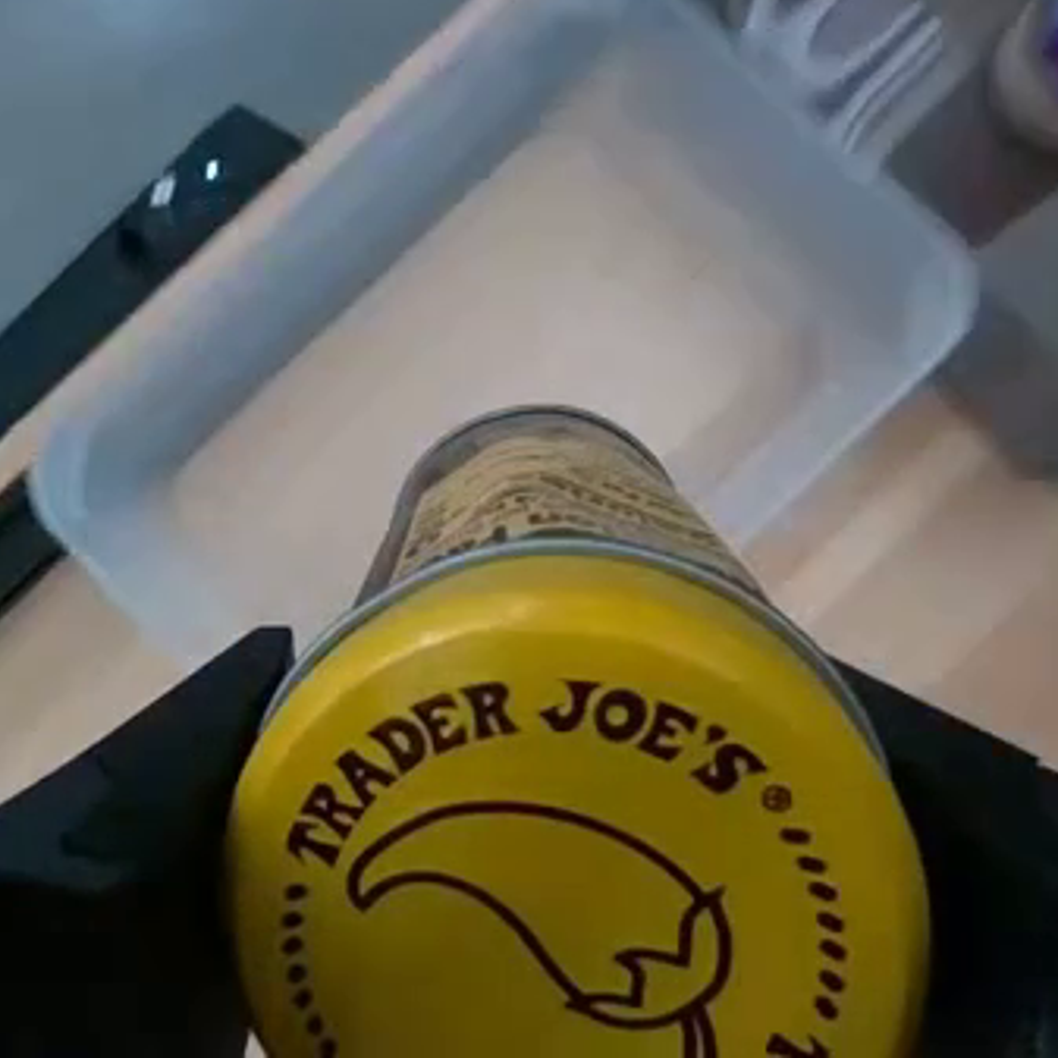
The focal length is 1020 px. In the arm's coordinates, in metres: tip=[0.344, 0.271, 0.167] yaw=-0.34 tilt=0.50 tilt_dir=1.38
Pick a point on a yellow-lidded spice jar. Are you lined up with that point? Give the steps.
Yellow-lidded spice jar: pixel (563, 733)
Going straight down, the gripper lands at: (492, 678)
Error right in the picture ≈ 0.005 m
Error up in the picture ≈ -0.002 m
Picture right, in the arm's axes = (cos(yaw), sin(yaw)) = (cos(-0.34), sin(-0.34)) = (0.943, -0.333)
Picture up, in the arm's axes = (-sin(yaw), cos(yaw)) = (0.333, 0.943)
Move = error right · picture right + error up · picture up = 0.005 · (0.943, -0.333) + (-0.002) · (0.333, 0.943) = (0.004, -0.004) m
Target = tip + move = (0.344, 0.271) + (0.004, -0.004) = (0.348, 0.267) m
Distance to move = √(0.004² + (-0.004)²) = 0.006 m
Lined up (within 0.02 m)? 0.006 < 0.02, so yes
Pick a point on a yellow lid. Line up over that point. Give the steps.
Yellow lid: pixel (296, 839)
Going straight down, the gripper lands at: (492, 678)
Error right in the picture ≈ -0.012 m
Error up in the picture ≈ -0.010 m
Picture right, in the arm's axes = (cos(yaw), sin(yaw)) = (cos(-0.34), sin(-0.34)) = (0.943, -0.333)
Picture up, in the arm's axes = (-sin(yaw), cos(yaw)) = (0.333, 0.943)
Move = error right · picture right + error up · picture up = -0.012 · (0.943, -0.333) + (-0.010) · (0.333, 0.943) = (-0.015, -0.005) m
Target = tip + move = (0.344, 0.271) + (-0.015, -0.005) = (0.329, 0.266) m
Distance to move = √((-0.015)² + (-0.005)²) = 0.016 m
Lined up already (within 0.02 m)? 0.016 < 0.02, so yes
